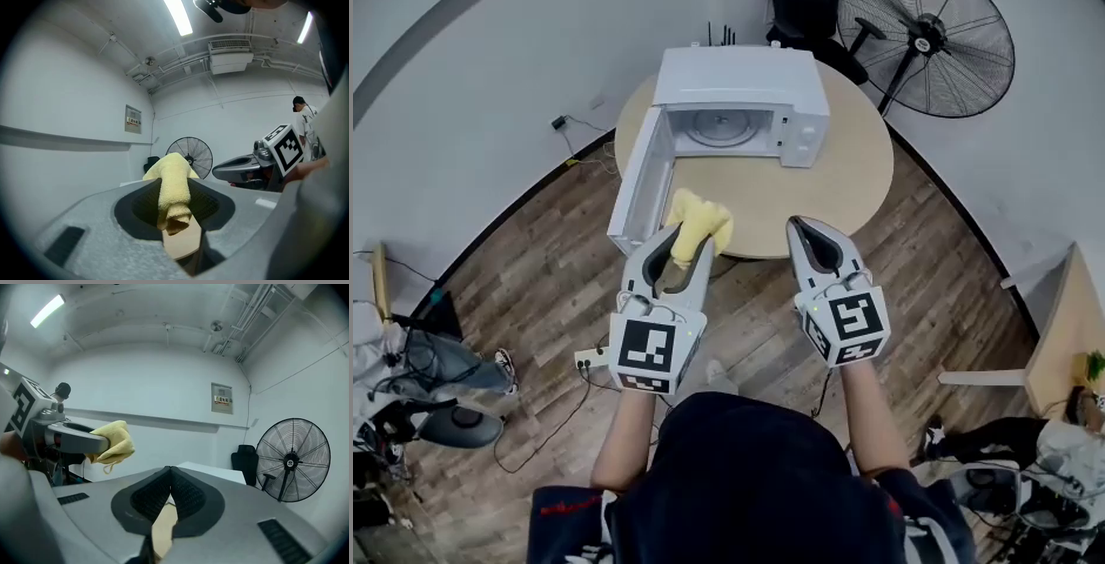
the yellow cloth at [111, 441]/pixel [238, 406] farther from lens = Pixel [238, 406].
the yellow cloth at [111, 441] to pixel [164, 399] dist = 1.37 meters.
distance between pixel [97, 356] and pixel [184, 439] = 2.57 meters.
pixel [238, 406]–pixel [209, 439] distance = 0.84 meters.
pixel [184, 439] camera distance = 1.55 meters.
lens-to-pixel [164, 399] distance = 1.44 meters.
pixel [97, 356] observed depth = 1.41 meters.
